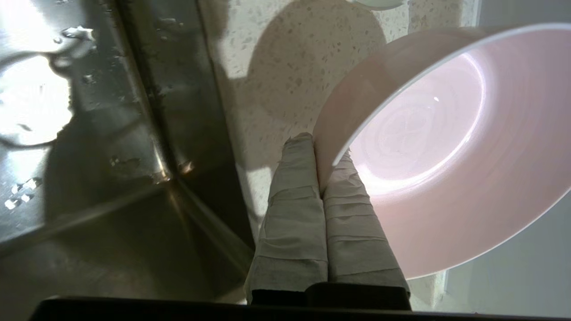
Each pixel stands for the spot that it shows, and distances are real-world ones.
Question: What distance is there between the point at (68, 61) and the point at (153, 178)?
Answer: approx. 161mm

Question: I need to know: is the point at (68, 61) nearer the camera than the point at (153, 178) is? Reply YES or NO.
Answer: YES

